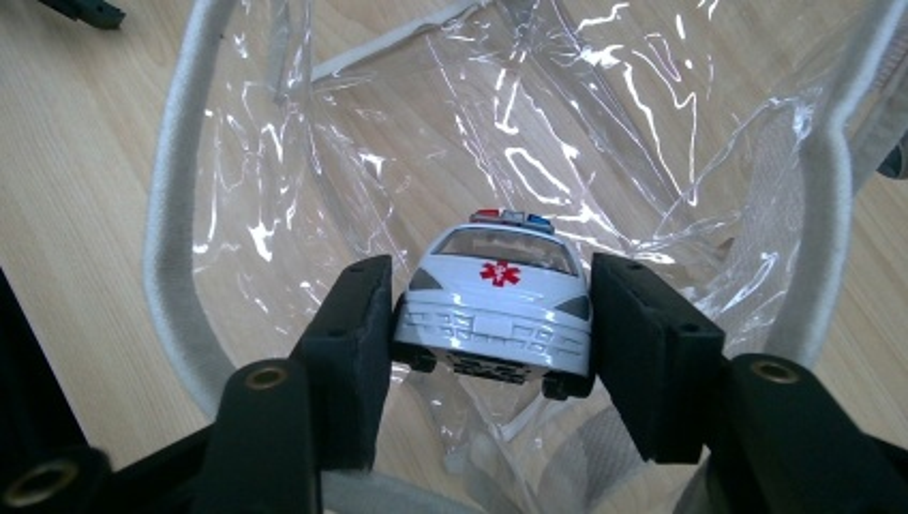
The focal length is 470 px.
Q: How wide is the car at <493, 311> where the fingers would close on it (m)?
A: Close to 0.039m.
